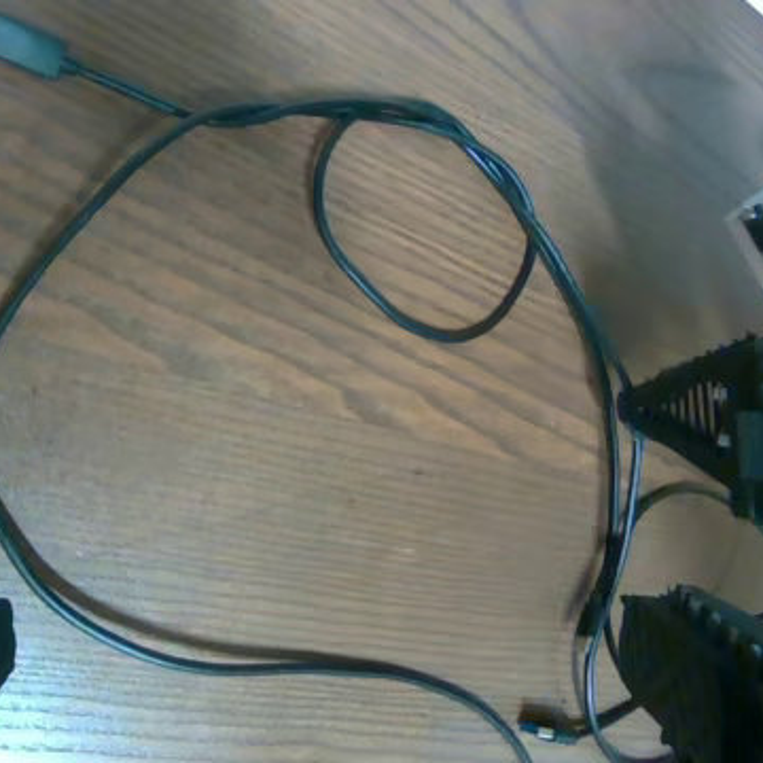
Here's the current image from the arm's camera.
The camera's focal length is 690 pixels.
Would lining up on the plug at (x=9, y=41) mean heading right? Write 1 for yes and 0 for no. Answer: 0
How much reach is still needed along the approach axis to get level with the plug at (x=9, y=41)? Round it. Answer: 0.20m
